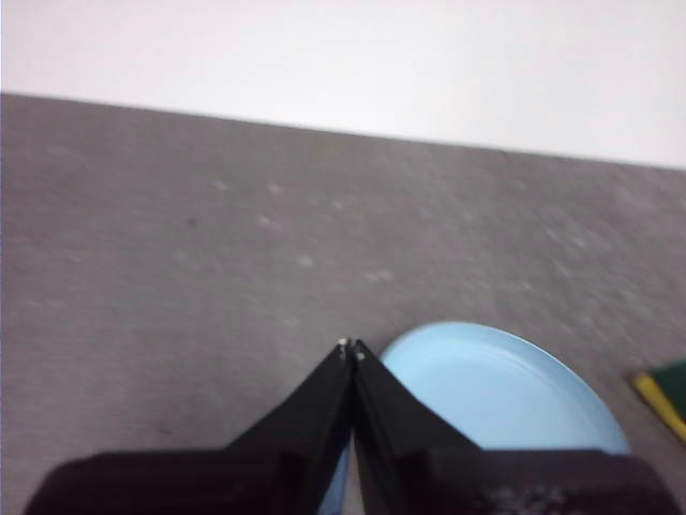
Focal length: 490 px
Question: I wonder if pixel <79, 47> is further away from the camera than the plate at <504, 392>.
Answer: Yes.

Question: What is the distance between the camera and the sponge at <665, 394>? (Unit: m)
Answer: Looks like 0.445m.

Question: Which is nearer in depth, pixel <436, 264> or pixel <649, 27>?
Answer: Pixel <436, 264> is the nearer one.

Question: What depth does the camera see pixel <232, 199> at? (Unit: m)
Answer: Roughly 0.575m.

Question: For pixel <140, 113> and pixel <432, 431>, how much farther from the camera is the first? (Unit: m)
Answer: Approximately 0.617m.

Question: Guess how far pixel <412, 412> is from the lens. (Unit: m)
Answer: Estimated at 0.091m.

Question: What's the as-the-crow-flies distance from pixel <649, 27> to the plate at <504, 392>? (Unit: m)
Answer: Approximately 0.707m.

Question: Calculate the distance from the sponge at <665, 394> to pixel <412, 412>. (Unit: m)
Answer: ~0.458m

